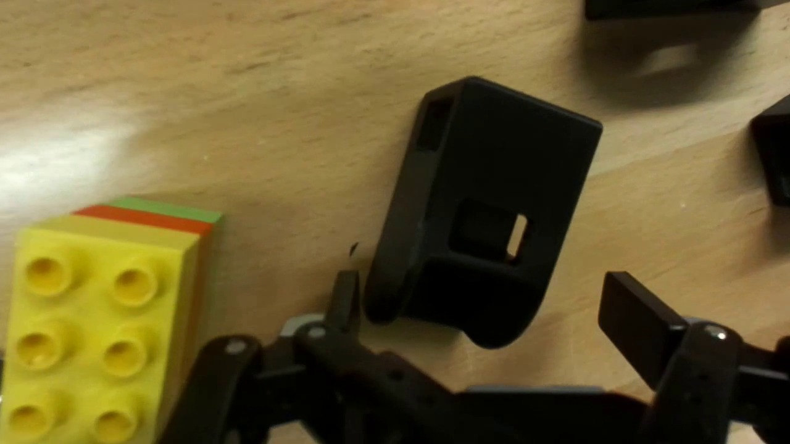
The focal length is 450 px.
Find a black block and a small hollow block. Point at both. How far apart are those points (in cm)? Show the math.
Black block: pixel (500, 150), depth ≈ 12.4 cm
Small hollow block: pixel (102, 270), depth ≈ 9.5 cm
Gap across the image ≈ 9.5 cm
Depth gap = 12.4 - 9.5 = 2.9 cm
Straight-line distance = √(gap across the image² + depth gap²) = √(9.5² + 2.9²) = 9.9 cm
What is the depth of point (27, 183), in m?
0.140
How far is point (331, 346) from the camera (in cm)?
10.9
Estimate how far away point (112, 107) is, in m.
0.141
